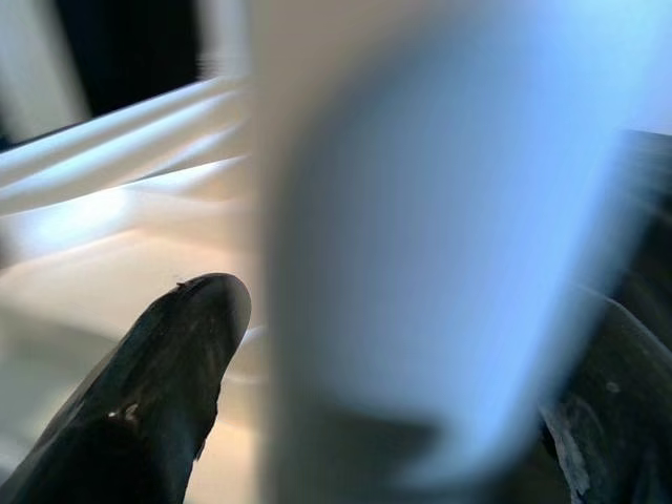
Operator: the camera and pixel column 603, row 401 more than 10 cm apart? (Y/N)
Robot: N
Operator: Measure the straight-line distance from pixel column 141, row 393 to pixel column 580, row 366.
Robot: My estimate is 6.9 cm.
Operator: does pixel column 612, row 453 sit further than 3 cm away from the lens
(Y/N)
Robot: Y
Operator: Tell me how far into the scene pixel column 141, row 393 sits, measured from the camera.
Robot: Roughly 5.9 cm from the viewpoint.
Operator: From the camera, how far is pixel column 580, row 366?
Robot: Its depth is about 7.1 cm.
Operator: How far does the camera sit from pixel column 634, row 364?
Robot: Pixel column 634, row 364 sits about 6.3 cm away.
